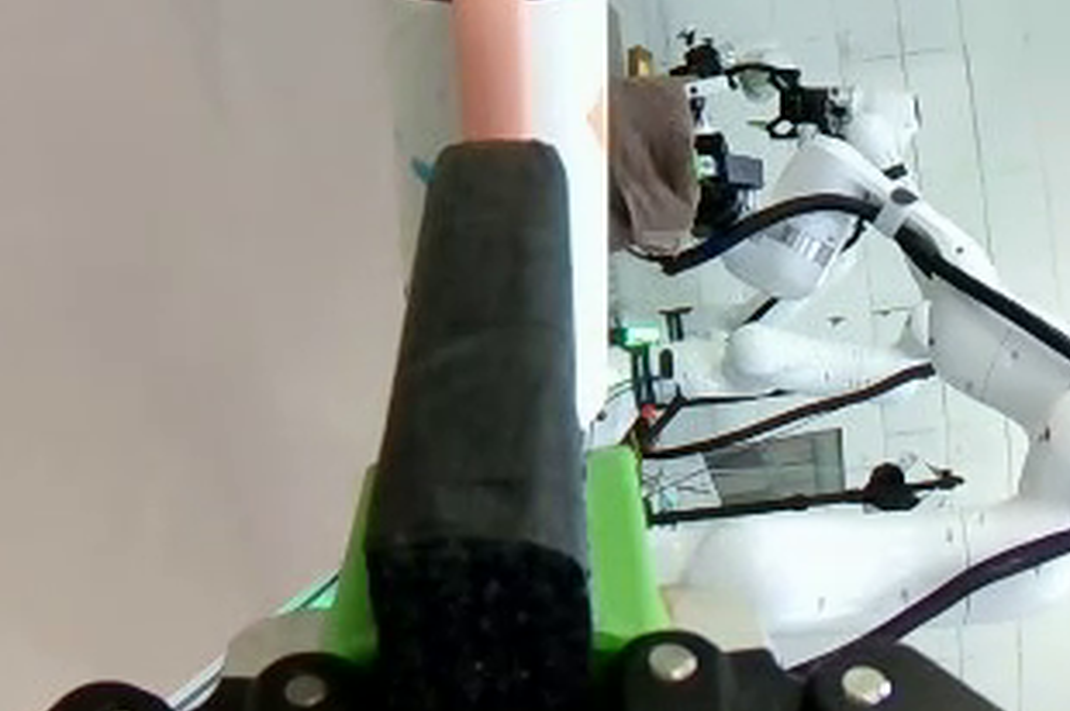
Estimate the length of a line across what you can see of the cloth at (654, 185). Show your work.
Actual size ≈ 14.3 cm
Edge pixels: (651, 77), (656, 246)
Size in the image = √((656 − 651)² + (246 − 77)²) = 169 px
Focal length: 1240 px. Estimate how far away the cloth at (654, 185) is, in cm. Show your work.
Distance from the camera = focal length × actual size ÷ size in the image = 1240 × 14.3 ÷ 169 = 104.9 cm
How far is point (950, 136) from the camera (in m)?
3.903
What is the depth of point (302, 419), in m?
0.653
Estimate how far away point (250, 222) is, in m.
0.615
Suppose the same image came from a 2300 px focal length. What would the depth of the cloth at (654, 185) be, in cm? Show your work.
Distance from the camera = focal length × actual size ÷ size in the image = 2300 × 14.3 ÷ 169 = 194.6 cm
